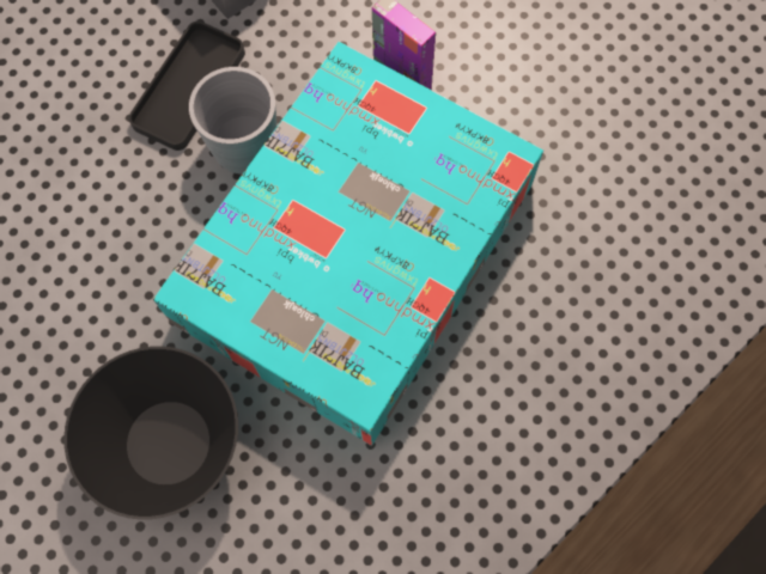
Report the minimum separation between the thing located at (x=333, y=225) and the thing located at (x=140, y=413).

~1.6 cm.

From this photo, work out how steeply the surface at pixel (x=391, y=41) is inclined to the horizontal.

~90 degrees.

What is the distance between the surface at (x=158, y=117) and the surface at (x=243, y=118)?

~7.0 cm.

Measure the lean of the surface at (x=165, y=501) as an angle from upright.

~28 degrees.

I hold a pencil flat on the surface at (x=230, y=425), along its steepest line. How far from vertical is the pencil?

~25 degrees.

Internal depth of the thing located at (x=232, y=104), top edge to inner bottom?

~6.0 cm.

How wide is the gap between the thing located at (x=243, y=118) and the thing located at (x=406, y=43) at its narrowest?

~9.3 cm.

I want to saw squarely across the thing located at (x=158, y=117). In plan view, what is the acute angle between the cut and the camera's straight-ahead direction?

~63 degrees.

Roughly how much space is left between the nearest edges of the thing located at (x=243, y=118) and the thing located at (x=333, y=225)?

~0.5 cm.

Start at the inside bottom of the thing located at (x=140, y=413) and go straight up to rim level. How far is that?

~5.2 cm.

